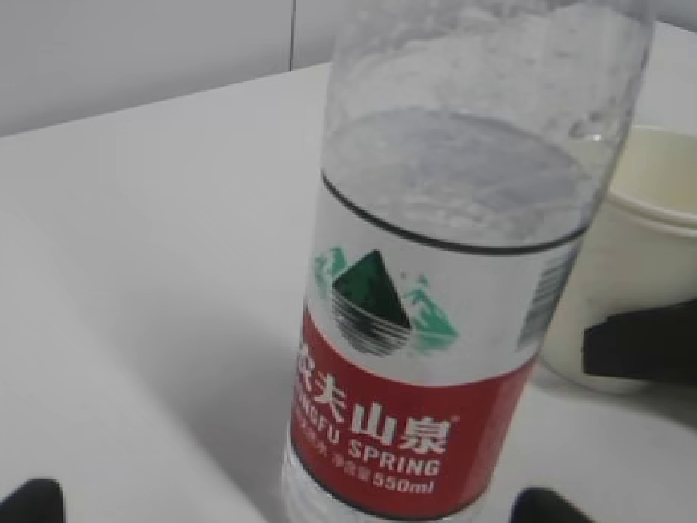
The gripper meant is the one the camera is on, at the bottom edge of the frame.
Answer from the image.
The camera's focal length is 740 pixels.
* **the bottle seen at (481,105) depth along approach from the fingertips:** 40 millimetres
* **sideways offset of the cup from fingertips:** right: 130 millimetres
* **up-down alignment to the bottle, tool frame:** up: 61 millimetres
* **forward reach from fingertips to the cup:** 148 millimetres
* **side shift to align with the bottle:** right: 34 millimetres
